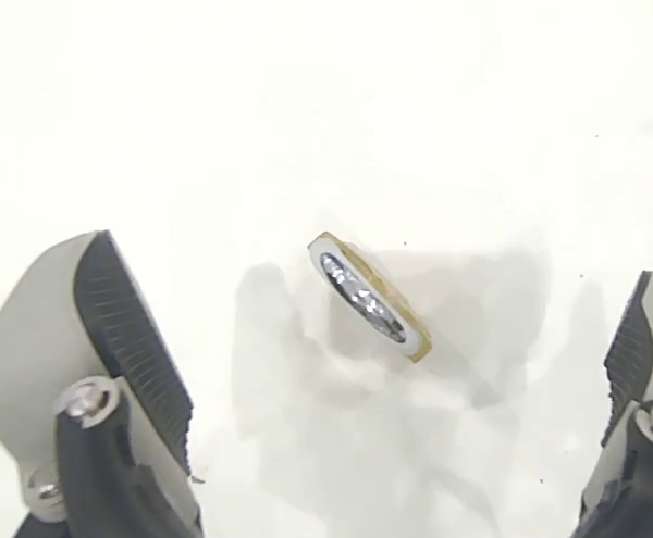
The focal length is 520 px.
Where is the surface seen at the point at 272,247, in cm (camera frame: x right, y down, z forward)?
(-1.9, -0.8, 18.9)

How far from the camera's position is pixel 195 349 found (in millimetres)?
193

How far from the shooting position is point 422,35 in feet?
0.590

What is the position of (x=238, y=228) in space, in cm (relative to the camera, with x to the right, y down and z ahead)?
(-3.1, -1.4, 19.1)

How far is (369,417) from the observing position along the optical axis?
0.594ft

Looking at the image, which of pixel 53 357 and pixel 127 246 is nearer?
pixel 53 357

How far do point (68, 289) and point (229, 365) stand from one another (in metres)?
0.100

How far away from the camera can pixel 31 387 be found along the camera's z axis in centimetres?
8.8

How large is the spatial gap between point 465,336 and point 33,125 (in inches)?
7.04

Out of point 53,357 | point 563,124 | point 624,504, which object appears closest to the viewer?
point 624,504

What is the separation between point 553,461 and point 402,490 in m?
0.053

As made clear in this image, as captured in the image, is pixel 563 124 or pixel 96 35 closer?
pixel 563 124

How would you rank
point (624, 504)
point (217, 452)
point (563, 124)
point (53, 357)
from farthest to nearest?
point (217, 452), point (563, 124), point (53, 357), point (624, 504)

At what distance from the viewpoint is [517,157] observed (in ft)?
0.567

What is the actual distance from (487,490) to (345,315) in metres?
0.077

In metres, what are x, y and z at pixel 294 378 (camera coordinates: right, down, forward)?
(-0.011, 0.038, 0.186)

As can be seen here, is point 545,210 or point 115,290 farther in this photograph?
point 545,210

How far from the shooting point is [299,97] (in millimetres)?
188

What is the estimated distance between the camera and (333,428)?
0.602 feet

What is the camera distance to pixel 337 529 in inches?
7.19

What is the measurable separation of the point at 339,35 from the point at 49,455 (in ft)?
0.519

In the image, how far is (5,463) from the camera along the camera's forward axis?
205 millimetres

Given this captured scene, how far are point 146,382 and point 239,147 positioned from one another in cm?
11.2
